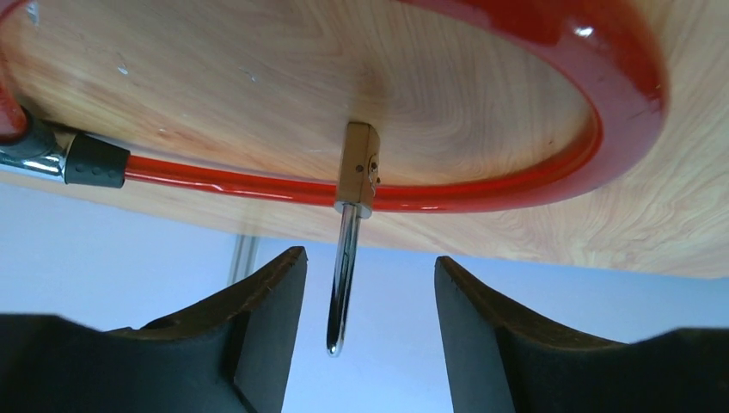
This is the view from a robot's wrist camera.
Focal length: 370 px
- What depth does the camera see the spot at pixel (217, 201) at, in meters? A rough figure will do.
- 0.34m
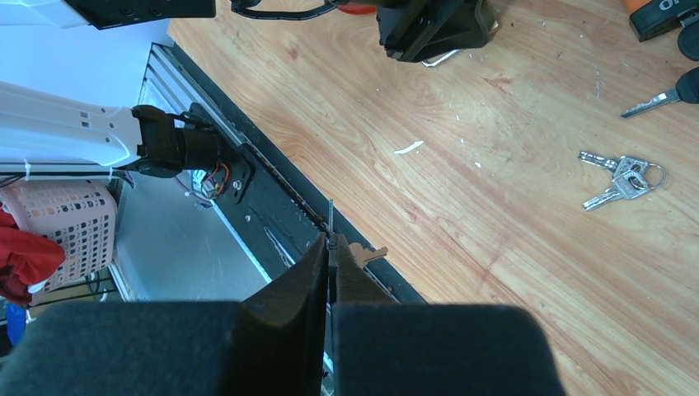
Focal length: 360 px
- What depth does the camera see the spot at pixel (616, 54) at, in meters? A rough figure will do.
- 0.25m
